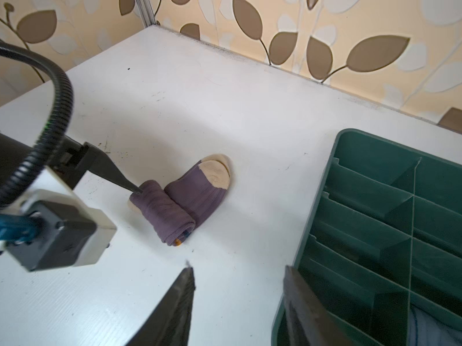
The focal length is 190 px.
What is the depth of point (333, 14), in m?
0.426
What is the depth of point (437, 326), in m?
0.201
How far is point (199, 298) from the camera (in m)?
0.261
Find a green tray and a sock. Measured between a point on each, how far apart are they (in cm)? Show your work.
Green tray: pixel (405, 242), depth ≈ 24.1 cm
Sock: pixel (197, 191), depth ≈ 33.8 cm
Difference across the image ≈ 28.2 cm
Depth difference = 33.8 − 24.1 = 9.7 cm
Distance = √(difference across the image² + depth difference²) = √(28.2² + 9.7²) = 29.8 cm
